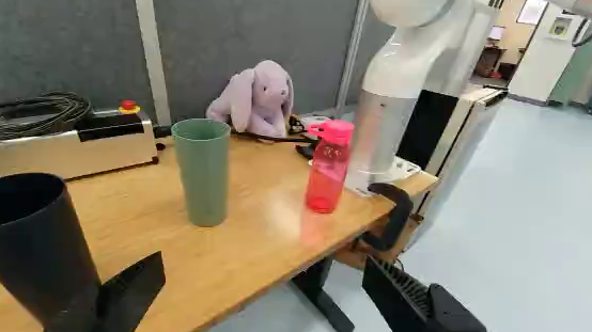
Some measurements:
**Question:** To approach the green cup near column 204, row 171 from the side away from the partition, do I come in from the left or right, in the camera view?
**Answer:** right

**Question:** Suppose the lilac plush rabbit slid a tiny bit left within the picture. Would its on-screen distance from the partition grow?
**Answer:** no

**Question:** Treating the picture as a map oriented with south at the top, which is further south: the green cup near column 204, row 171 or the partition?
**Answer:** the partition

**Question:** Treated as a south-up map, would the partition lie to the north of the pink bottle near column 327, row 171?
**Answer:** no

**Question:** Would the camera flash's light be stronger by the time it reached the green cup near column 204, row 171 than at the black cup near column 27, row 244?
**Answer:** no

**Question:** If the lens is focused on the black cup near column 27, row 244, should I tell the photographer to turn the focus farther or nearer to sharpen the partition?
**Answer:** farther

